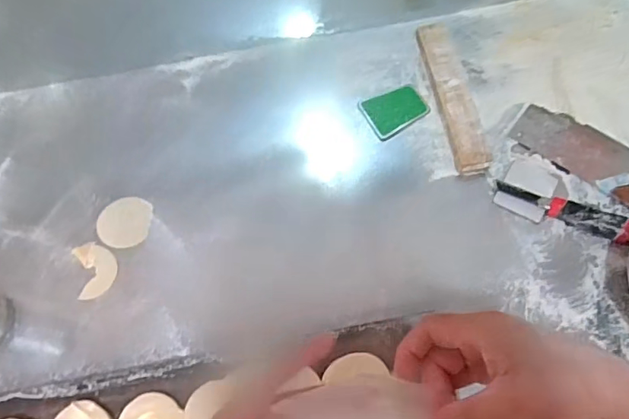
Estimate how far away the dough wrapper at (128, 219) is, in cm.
78.4
